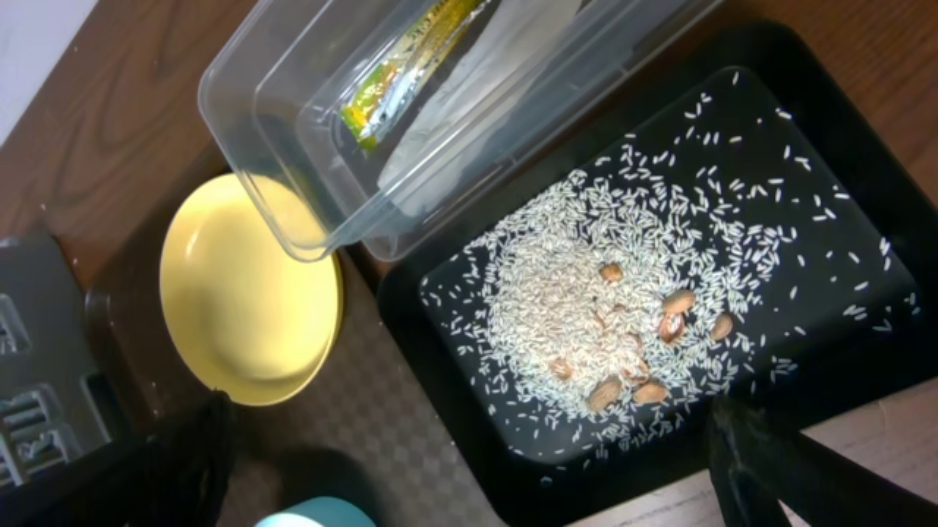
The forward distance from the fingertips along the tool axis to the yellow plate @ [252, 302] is 10.7 inches.
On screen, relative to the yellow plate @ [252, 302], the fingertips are lower.
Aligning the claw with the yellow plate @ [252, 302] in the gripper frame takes 7.0 inches to the left and 4.9 inches down.
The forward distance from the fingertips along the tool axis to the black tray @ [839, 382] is 5.1 inches.
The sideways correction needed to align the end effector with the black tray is 7.7 inches to the right.
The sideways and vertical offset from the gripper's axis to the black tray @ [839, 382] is 7.7 inches to the right and 3.6 inches down.
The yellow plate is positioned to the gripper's left.
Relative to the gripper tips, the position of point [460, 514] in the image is lower.
